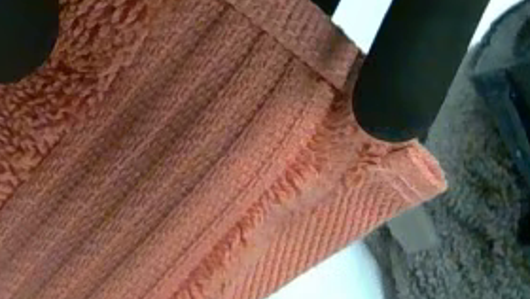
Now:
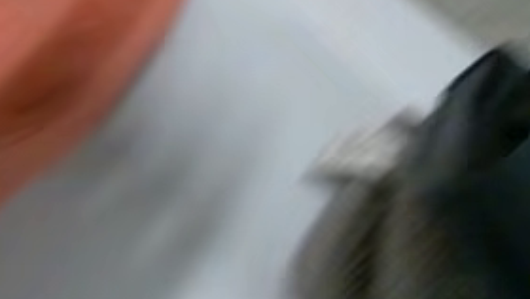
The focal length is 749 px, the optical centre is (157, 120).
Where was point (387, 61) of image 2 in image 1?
out of view
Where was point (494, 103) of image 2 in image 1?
out of view
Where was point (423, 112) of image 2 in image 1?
[473, 42]
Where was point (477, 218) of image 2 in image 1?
[524, 93]
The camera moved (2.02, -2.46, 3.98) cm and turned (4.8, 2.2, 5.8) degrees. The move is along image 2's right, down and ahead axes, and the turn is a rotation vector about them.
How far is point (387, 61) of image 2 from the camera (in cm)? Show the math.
Match in image 1: out of view, so can't triangulate
Estimated depth: about 49.4 cm
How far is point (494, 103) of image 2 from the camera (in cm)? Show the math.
Match in image 1: out of view, so can't triangulate
Estimated depth: about 31.8 cm
